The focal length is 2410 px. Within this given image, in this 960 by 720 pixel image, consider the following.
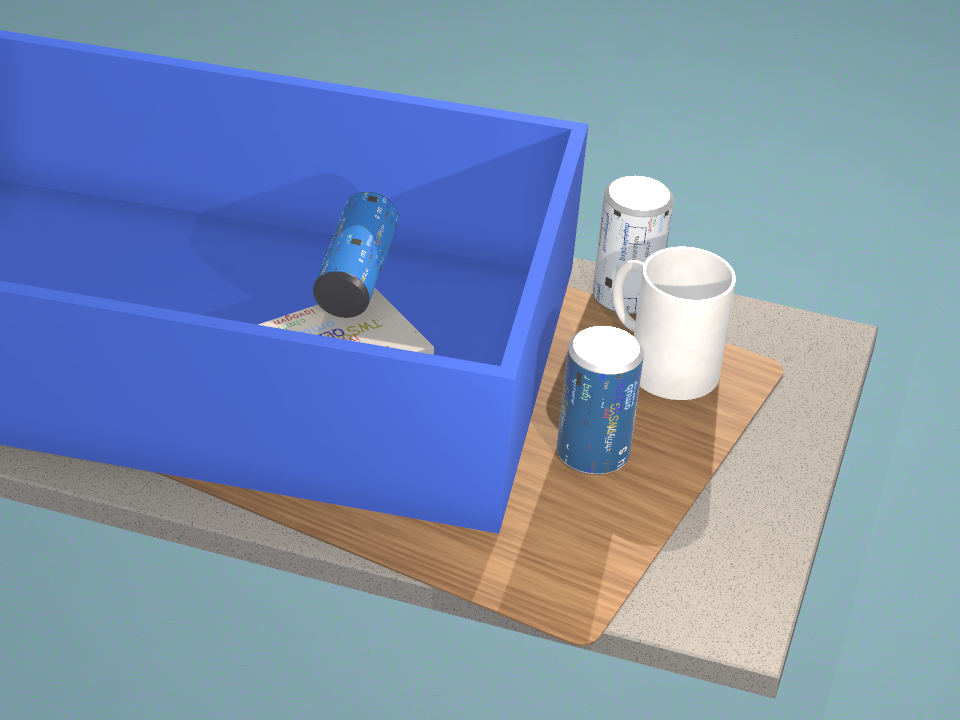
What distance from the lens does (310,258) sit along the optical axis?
7.733 ft

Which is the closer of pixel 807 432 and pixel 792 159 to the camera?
pixel 807 432

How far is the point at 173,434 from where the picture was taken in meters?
2.07

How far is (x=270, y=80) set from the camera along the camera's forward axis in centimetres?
229.5

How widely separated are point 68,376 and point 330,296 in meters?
0.27

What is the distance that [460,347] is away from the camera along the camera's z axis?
2.26 metres

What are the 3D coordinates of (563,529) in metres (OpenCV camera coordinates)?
(0.072, 0.146, 2.075)

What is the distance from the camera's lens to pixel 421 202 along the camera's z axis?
2346 mm

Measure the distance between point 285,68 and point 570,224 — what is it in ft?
5.45

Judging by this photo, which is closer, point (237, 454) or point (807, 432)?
point (237, 454)

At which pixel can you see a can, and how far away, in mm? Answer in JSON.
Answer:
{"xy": [356, 255], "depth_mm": 2202}

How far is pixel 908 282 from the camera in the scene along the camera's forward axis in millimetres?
3494

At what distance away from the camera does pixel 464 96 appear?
12.503ft

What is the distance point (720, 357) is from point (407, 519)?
351mm

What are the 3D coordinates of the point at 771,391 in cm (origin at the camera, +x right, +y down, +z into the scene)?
(27.2, 2.9, 224.8)

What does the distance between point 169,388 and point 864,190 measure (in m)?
1.87

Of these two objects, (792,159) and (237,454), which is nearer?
(237,454)

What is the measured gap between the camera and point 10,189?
7.922 feet
